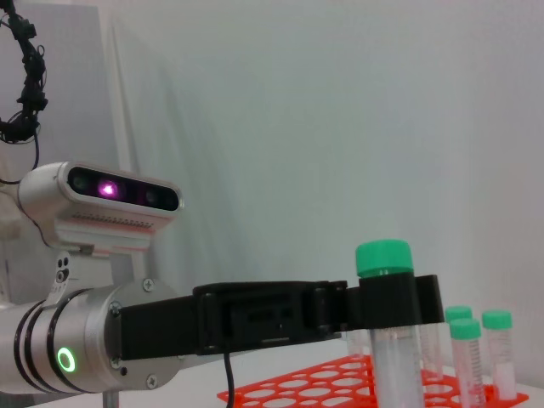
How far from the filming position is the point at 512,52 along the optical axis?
554mm

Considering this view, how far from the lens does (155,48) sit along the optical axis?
128.3 cm

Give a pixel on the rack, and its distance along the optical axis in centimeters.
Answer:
[324, 379], 49.0 centimeters

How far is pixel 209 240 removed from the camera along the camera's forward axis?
116.7 cm

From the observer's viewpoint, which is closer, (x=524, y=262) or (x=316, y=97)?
(x=524, y=262)

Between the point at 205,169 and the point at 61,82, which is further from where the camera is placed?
the point at 61,82

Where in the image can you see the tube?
[395, 357]

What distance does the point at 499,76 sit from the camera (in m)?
0.57

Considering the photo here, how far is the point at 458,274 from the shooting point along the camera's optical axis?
63.9 cm

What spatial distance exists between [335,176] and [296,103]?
0.490 feet

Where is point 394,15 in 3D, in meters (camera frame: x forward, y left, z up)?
(0.672, -0.151, 0.246)

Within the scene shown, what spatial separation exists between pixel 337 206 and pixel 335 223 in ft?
0.09

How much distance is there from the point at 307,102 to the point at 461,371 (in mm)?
535

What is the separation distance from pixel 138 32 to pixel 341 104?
0.80 metres

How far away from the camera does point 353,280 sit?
789 mm

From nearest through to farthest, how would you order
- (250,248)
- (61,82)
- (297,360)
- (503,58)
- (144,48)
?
(503,58) → (297,360) → (250,248) → (144,48) → (61,82)

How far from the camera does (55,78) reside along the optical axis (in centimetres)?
175.1

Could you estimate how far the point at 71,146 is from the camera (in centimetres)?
175.7

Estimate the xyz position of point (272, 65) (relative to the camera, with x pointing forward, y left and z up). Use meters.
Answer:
(0.895, 0.009, 0.242)
